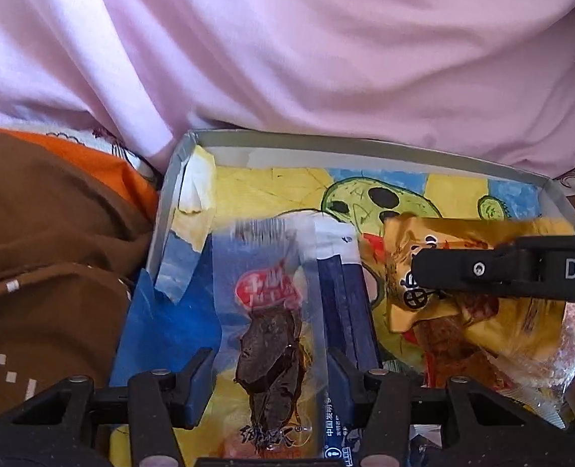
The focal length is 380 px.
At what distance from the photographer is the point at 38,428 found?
6.0 centimetres

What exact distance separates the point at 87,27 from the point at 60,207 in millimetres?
125

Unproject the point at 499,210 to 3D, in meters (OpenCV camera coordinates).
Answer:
(0.196, -0.025, 0.309)

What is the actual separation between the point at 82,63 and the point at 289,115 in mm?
149

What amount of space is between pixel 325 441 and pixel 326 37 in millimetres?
258

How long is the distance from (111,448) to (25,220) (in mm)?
108

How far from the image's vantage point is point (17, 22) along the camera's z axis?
0.178 metres

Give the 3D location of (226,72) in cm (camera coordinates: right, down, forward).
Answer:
(-4.1, -11.2, 24.2)

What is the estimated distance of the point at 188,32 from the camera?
0.223 meters

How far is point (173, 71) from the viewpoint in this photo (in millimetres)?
236

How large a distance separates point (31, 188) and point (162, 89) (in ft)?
0.410

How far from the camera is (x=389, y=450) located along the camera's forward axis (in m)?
0.062

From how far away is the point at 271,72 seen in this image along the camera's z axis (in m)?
0.244

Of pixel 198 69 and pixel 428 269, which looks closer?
pixel 428 269

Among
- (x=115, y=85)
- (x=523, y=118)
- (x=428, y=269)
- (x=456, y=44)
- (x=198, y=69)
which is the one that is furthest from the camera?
(x=523, y=118)

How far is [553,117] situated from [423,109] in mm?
188

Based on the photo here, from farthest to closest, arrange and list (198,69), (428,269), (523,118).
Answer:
(523,118)
(198,69)
(428,269)

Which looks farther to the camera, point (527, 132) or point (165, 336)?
point (527, 132)

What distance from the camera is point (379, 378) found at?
97 millimetres

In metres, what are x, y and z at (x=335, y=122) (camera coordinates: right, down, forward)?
(0.037, -0.085, 0.278)

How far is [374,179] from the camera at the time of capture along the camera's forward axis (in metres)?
0.304

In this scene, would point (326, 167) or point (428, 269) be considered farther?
point (326, 167)

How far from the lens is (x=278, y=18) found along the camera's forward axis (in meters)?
0.232
